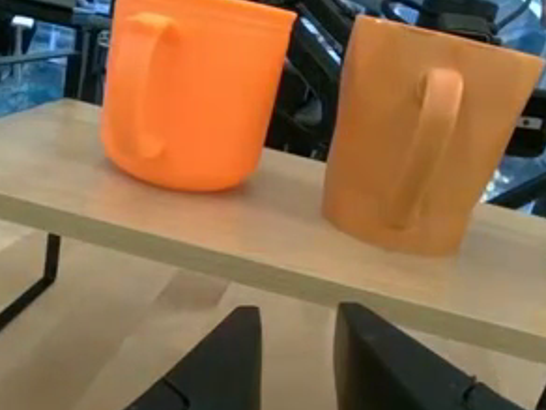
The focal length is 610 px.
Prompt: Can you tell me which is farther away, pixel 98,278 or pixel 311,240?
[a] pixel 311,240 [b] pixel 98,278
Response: b

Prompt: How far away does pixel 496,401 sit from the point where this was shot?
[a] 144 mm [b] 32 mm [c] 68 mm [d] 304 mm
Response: c

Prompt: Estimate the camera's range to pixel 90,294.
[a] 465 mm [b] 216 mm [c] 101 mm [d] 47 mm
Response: a

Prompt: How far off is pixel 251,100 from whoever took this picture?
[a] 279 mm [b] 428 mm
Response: a

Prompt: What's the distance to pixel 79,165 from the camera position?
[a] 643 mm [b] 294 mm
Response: b

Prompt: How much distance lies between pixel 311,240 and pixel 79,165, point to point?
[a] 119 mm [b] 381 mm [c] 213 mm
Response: a

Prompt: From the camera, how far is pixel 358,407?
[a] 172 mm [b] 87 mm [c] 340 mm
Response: b

